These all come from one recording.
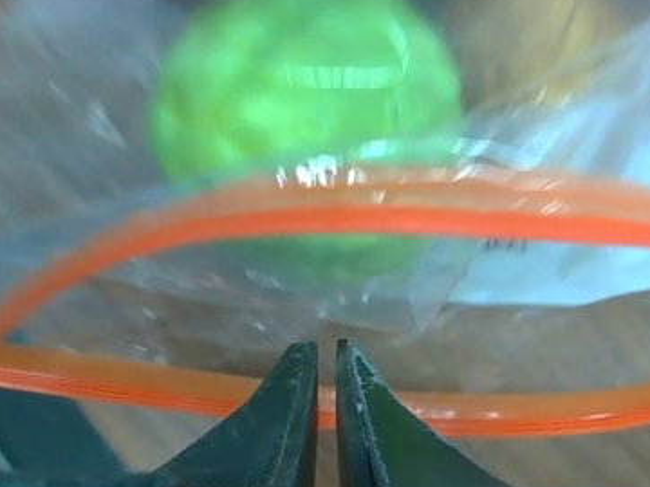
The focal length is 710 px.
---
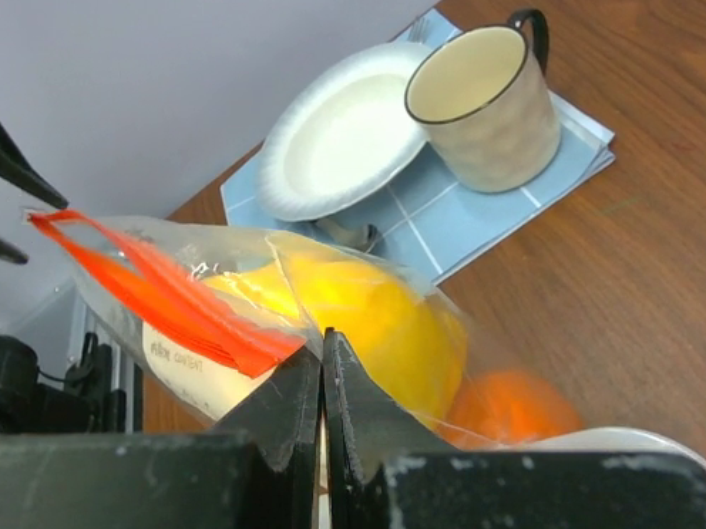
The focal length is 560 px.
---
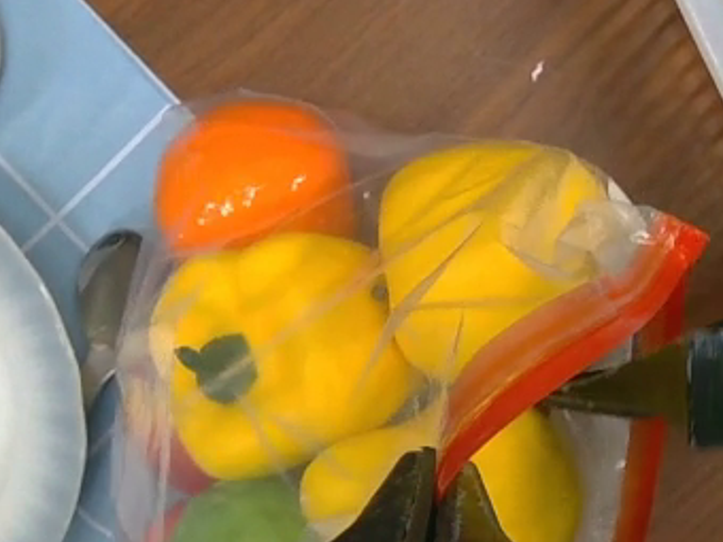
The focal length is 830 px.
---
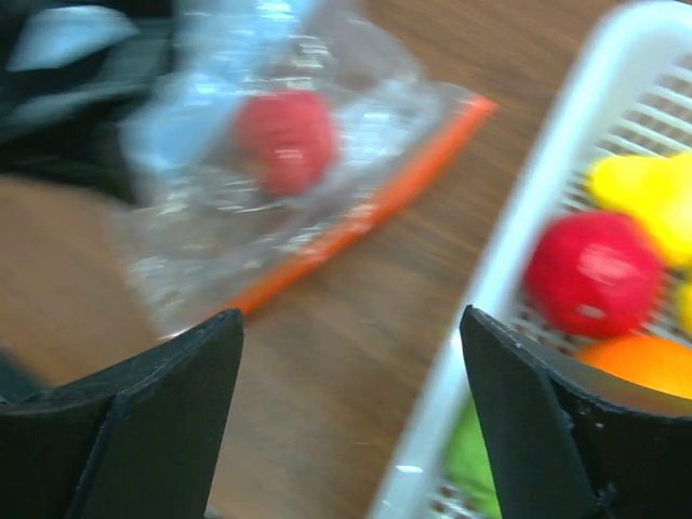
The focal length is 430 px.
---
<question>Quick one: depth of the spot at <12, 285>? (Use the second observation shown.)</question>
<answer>30 in or so.</answer>
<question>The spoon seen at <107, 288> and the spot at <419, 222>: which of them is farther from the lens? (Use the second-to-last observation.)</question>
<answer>The spoon seen at <107, 288>.</answer>
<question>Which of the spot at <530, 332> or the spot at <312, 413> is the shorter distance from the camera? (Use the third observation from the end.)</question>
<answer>The closer one is the spot at <312, 413>.</answer>
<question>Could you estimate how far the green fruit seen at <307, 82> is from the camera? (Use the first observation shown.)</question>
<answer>Approximately 6 in.</answer>
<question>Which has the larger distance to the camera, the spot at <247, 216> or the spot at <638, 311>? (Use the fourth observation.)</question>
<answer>The spot at <247, 216>.</answer>
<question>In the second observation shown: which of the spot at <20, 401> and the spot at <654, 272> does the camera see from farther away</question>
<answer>That's the spot at <20, 401>.</answer>
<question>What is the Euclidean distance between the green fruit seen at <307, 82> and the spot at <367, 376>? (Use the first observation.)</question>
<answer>I'd say 3 in.</answer>
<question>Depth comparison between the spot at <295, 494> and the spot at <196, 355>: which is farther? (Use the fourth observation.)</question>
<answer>The spot at <295, 494>, I'd say.</answer>
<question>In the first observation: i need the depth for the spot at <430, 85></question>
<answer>Close to 6 in.</answer>
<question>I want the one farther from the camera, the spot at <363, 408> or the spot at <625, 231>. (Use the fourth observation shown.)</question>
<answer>Probably the spot at <363, 408>.</answer>
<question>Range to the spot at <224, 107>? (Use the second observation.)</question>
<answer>Estimated at 26 in.</answer>
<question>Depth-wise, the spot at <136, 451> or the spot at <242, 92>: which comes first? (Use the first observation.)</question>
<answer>The closer one is the spot at <242, 92>.</answer>
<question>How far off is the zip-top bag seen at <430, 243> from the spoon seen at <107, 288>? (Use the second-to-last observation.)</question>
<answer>Roughly 7 in in a straight line.</answer>
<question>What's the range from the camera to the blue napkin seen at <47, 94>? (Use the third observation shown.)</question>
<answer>15 in or so.</answer>
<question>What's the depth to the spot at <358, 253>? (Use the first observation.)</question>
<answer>The spot at <358, 253> sits about 7 in away.</answer>
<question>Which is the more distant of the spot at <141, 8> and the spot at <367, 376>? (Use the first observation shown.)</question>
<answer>I think the spot at <141, 8>.</answer>
